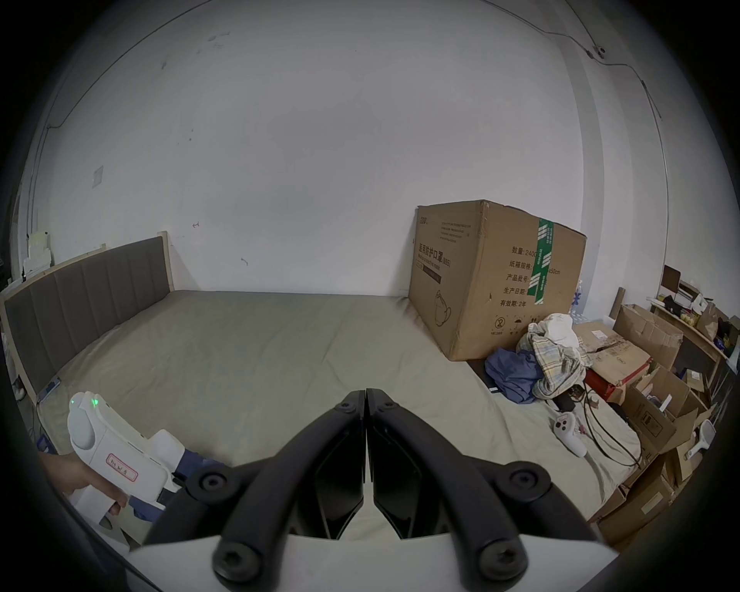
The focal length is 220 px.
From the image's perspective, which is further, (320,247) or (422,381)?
(320,247)

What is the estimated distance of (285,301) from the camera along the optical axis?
101.8 cm

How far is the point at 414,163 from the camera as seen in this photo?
991mm

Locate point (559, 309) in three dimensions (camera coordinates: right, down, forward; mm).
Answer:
(721, 48, 632)

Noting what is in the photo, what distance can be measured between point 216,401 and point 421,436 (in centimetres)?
55.2

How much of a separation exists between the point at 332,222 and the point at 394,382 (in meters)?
0.836

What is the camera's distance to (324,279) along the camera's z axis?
1167 millimetres

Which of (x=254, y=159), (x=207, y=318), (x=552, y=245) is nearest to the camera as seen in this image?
(x=552, y=245)

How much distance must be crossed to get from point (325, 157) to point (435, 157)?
57.7 centimetres

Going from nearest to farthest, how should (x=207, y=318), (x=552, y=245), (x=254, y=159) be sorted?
(x=552, y=245), (x=207, y=318), (x=254, y=159)

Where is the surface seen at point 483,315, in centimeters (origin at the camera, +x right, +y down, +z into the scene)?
(34.4, 5.6, 61.1)

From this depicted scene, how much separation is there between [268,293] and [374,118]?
3.568 feet

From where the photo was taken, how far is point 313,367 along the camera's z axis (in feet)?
1.913

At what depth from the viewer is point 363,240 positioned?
43.93 inches

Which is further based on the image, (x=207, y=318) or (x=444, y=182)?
(x=444, y=182)

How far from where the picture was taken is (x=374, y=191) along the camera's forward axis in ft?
3.382

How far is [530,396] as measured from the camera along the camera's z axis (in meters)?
0.461

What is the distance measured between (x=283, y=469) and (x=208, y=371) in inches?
25.16

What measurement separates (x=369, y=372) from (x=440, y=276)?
0.437m

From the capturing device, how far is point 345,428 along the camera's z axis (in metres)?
0.072

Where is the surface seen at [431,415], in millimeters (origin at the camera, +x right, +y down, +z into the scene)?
(141, 274, 448)

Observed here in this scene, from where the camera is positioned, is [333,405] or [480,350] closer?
[333,405]

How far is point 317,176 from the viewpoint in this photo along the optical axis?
3.210 ft
